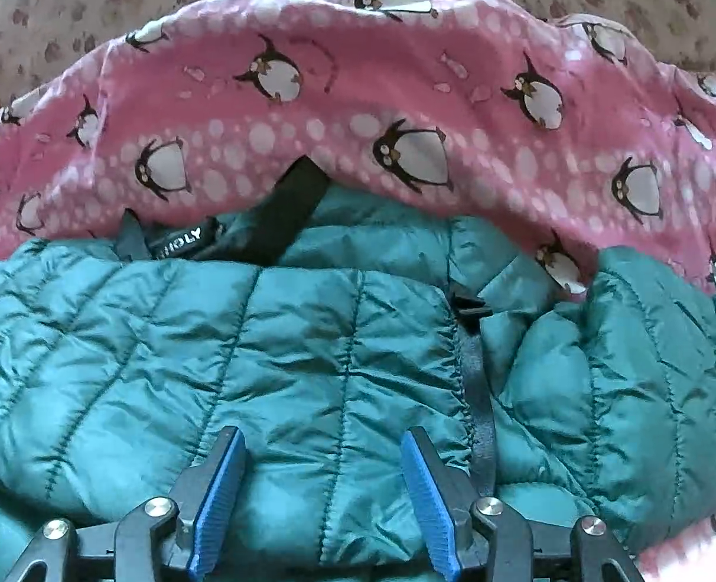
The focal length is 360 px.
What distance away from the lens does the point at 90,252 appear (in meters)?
0.230

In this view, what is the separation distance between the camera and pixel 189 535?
0.191 feet

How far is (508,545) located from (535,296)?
0.155 meters

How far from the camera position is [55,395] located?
105 millimetres

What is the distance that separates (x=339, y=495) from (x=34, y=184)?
400 millimetres

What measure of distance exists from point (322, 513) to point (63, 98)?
39.8 cm

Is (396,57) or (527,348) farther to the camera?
(396,57)

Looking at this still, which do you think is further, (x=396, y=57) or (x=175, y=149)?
(x=175, y=149)

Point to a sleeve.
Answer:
(669, 374)

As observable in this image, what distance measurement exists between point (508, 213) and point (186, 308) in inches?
7.92

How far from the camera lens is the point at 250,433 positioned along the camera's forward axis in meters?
0.110

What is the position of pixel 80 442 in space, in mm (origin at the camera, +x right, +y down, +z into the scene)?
(-97, 50, 92)

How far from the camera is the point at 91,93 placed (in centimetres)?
23.2

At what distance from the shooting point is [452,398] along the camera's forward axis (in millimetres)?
120

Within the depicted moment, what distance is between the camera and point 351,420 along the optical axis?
4.50 inches

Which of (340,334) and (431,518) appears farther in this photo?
(340,334)

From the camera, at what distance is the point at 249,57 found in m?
0.221

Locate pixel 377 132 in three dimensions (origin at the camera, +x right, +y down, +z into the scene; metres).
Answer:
(0.015, -0.108, 0.232)

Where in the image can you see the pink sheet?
(433,114)
